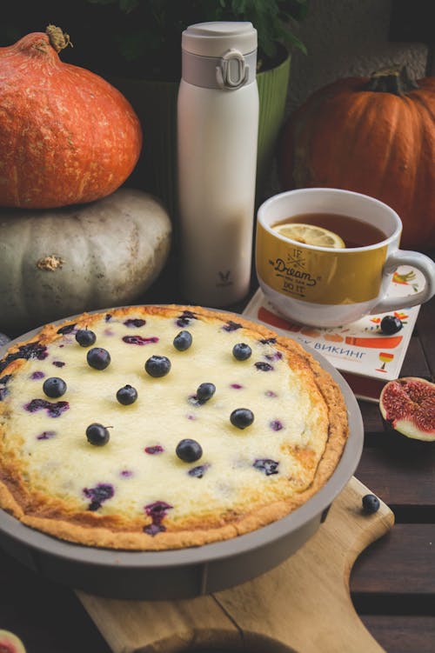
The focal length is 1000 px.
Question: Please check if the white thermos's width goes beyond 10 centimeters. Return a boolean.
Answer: false

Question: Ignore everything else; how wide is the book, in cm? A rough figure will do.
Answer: 14

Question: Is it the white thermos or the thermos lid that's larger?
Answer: white thermos

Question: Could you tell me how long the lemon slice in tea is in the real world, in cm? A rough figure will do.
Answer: 6

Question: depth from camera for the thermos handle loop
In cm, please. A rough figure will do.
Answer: 78

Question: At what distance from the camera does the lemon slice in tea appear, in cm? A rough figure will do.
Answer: 82

